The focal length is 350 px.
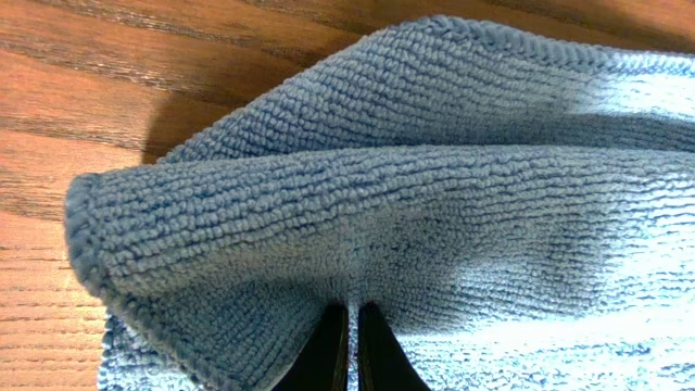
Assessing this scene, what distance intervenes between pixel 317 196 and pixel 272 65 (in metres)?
0.037

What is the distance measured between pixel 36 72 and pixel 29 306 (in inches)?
2.29

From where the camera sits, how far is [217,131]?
0.074 meters

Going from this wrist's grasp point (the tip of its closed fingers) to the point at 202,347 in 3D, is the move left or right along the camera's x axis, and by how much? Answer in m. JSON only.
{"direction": "left", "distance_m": 0.030}

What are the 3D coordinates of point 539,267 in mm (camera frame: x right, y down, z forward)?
(47, 18, 87)

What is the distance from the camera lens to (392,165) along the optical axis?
72 millimetres

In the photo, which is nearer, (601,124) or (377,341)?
(377,341)

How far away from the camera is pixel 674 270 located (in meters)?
0.096

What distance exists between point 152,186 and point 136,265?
1.5 cm

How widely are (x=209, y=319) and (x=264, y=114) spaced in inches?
1.77

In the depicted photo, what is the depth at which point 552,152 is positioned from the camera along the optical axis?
0.082m

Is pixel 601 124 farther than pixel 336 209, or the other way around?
pixel 601 124

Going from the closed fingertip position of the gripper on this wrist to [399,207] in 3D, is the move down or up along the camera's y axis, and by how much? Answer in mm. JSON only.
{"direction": "up", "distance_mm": 31}

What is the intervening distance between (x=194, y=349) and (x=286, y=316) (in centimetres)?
2.0

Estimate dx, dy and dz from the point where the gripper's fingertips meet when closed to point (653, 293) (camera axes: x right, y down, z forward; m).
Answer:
(0.084, -0.007, 0.000)

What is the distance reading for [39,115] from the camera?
0.253ft

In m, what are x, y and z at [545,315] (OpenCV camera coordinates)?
(0.050, 0.030, 0.089)

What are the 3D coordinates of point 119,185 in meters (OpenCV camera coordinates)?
(-0.043, -0.002, 0.065)

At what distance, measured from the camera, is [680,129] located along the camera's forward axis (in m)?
0.095

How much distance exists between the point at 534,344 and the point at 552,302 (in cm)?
1.9

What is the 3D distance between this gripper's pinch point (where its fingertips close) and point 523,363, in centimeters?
5.5

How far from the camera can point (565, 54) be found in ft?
0.263

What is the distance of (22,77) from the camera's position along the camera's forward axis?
0.074 metres

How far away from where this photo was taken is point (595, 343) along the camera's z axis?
0.105 m
